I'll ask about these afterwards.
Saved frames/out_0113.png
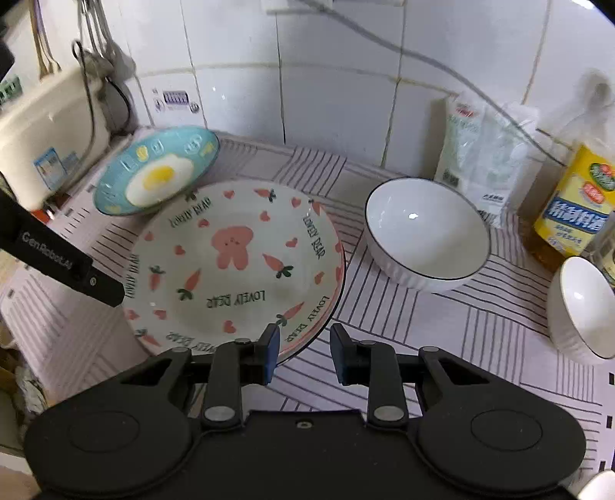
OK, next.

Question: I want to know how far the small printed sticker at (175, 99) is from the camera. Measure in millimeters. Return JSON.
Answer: {"answer_mm": 406}

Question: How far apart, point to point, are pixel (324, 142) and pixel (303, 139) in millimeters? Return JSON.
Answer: {"answer_mm": 33}

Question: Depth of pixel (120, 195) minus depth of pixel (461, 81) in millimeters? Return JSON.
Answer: {"answer_mm": 120}

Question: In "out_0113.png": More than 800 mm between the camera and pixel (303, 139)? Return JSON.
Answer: {"answer": false}

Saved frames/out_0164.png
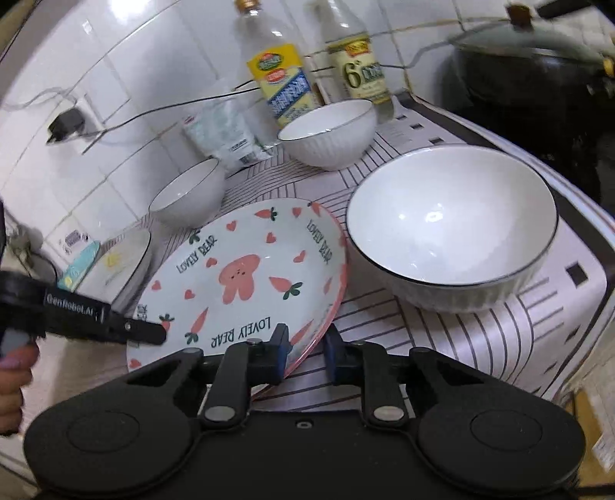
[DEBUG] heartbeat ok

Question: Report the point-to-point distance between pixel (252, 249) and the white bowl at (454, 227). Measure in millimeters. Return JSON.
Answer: {"answer_mm": 177}

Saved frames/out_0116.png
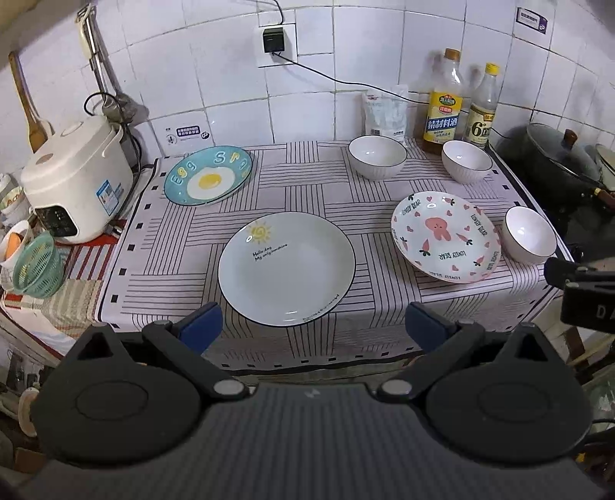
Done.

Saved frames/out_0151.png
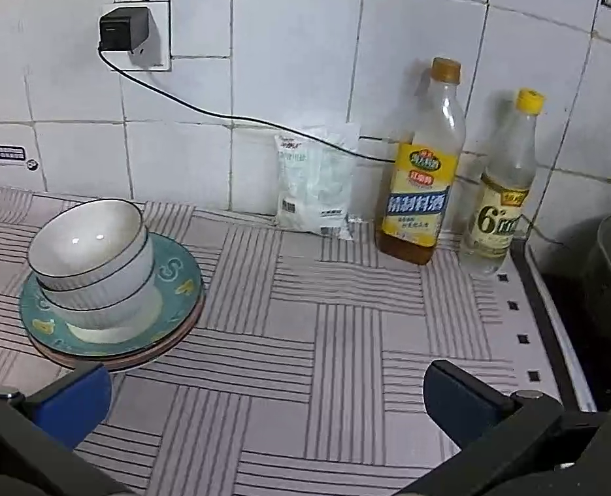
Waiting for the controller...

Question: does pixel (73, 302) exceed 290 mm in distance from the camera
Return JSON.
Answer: {"answer": true}

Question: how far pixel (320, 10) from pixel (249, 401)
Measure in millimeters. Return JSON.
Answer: {"answer_mm": 445}

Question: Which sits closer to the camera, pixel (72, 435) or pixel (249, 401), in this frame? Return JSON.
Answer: {"answer": "pixel (72, 435)"}

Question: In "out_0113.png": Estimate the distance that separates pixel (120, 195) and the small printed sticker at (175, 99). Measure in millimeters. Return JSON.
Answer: {"answer_mm": 204}

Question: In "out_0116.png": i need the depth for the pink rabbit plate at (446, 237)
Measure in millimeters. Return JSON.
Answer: {"answer_mm": 463}

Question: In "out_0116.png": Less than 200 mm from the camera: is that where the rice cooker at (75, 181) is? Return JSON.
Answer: {"answer": false}

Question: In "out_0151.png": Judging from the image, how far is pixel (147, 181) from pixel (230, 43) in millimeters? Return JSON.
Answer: {"answer_mm": 247}

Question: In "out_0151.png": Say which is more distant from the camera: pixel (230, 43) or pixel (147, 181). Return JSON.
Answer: {"answer": "pixel (147, 181)"}

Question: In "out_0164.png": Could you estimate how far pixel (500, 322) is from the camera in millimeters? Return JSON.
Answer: {"answer_mm": 134}

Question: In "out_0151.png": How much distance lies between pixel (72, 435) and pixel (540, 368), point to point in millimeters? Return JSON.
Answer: {"answer_mm": 535}

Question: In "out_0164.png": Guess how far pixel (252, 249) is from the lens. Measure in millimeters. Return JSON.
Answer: {"answer_mm": 267}

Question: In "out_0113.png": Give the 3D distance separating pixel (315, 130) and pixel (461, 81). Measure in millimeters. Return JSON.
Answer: {"answer_mm": 214}

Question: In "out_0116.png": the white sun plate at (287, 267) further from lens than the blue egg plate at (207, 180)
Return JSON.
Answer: {"answer": false}

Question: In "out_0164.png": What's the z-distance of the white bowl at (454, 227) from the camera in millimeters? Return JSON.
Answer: {"answer_mm": 170}

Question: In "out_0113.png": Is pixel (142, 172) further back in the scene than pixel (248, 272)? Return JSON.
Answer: {"answer": true}

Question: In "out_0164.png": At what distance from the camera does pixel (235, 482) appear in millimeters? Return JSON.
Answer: {"answer_mm": 38}

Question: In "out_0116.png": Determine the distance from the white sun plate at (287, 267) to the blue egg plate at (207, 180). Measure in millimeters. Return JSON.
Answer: {"answer_mm": 301}

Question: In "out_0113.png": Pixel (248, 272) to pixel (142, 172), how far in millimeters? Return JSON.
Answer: {"answer_mm": 281}

